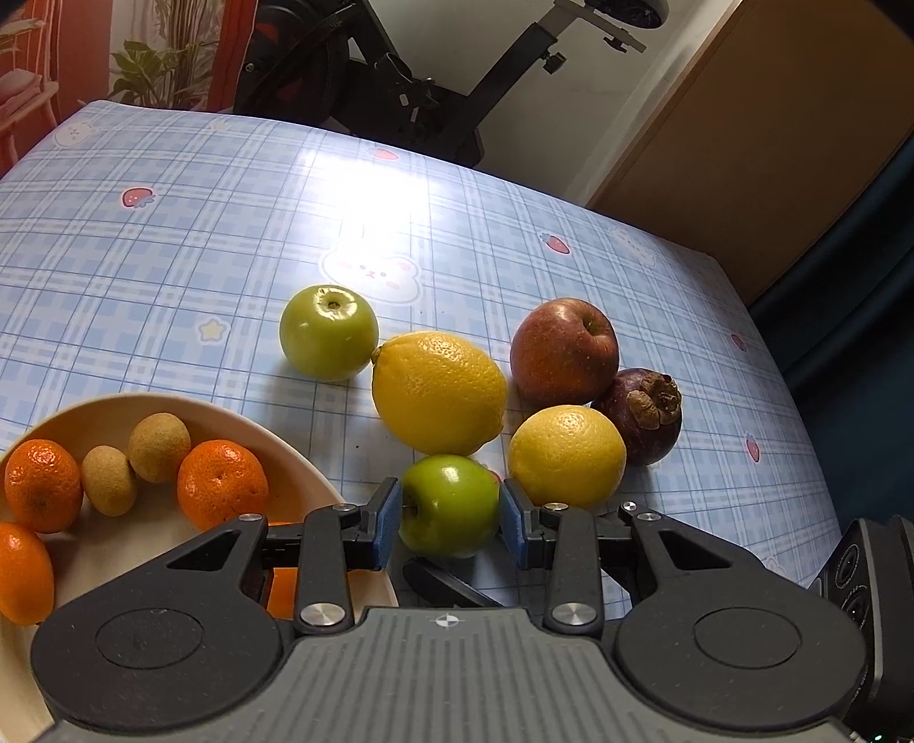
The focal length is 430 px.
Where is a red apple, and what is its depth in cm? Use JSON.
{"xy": [563, 350], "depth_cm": 21.4}
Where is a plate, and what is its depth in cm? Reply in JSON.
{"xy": [297, 475], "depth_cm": 15.8}
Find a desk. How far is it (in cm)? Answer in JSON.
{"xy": [172, 275], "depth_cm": 20.7}
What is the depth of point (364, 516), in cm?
10.9
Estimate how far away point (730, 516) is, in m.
0.270
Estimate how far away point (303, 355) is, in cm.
18.5
